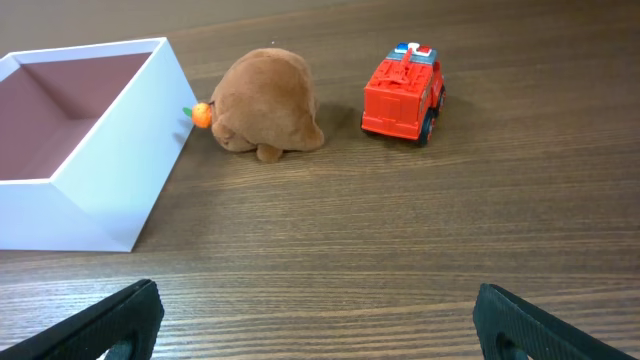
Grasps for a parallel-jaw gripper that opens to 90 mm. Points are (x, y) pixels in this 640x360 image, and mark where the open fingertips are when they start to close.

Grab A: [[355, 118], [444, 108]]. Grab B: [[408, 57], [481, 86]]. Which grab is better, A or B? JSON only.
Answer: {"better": "A", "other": "slips"}

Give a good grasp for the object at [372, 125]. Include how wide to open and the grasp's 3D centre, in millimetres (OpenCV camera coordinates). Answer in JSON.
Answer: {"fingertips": [[359, 90], [449, 107]], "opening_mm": 82, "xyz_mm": [75, -71, 287]}

